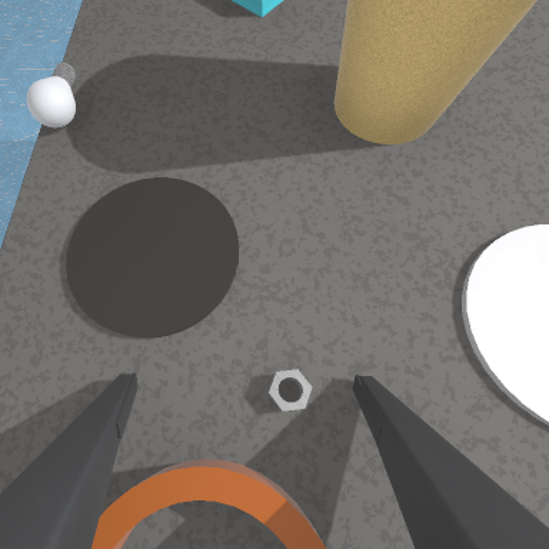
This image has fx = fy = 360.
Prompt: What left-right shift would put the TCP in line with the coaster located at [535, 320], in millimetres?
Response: right: 129

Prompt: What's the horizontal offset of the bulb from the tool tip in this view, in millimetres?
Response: left: 106

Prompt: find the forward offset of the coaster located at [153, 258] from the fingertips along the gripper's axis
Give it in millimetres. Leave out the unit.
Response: 47

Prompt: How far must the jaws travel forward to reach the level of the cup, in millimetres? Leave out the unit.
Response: 55

